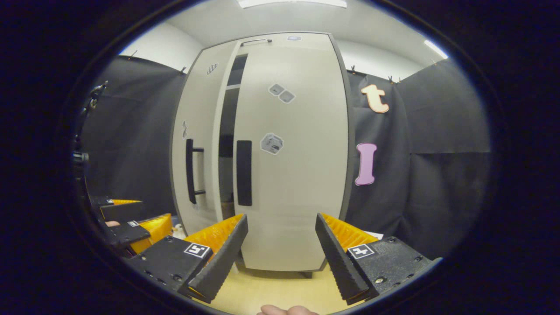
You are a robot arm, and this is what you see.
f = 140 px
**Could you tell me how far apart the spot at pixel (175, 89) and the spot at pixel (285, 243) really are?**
1175 mm

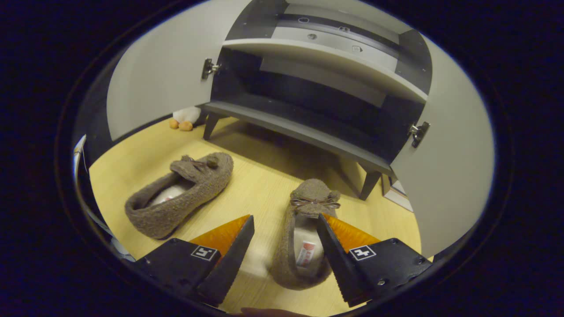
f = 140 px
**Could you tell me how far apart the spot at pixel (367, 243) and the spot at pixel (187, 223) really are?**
237 mm

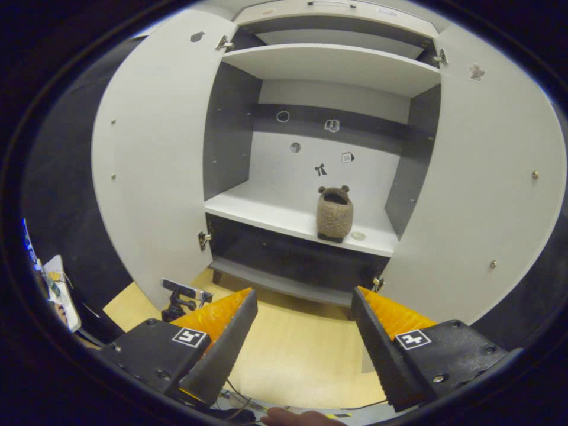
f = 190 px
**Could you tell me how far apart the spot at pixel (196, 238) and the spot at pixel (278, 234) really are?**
321 mm

